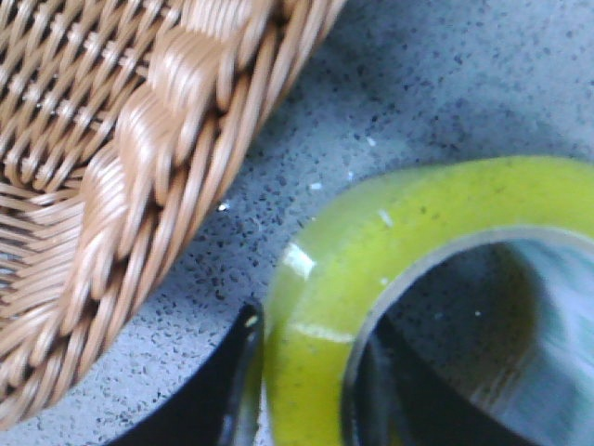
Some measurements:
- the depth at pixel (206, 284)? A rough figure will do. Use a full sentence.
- Pixel (206, 284) sits 16 centimeters from the camera.
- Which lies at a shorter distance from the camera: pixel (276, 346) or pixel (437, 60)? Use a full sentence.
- Weighing pixel (276, 346) against pixel (437, 60) for camera distance, the nearer is pixel (276, 346).
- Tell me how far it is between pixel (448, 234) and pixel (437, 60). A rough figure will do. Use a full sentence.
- Pixel (437, 60) lies at a distance from pixel (448, 234) of about 9 centimeters.
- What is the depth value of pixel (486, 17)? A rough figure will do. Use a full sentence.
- The distance between the camera and pixel (486, 17) comes out to 15 centimeters.
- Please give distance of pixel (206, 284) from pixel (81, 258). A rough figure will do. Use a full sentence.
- Between pixel (206, 284) and pixel (81, 258), the distance is 7 centimeters.
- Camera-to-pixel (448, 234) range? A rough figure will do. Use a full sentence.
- Relative to the camera, pixel (448, 234) sits at a depth of 9 centimeters.
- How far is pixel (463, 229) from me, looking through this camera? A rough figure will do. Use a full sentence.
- Pixel (463, 229) has a depth from the camera of 9 centimeters.
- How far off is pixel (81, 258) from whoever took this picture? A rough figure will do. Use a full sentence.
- The camera sees pixel (81, 258) at a depth of 10 centimeters.
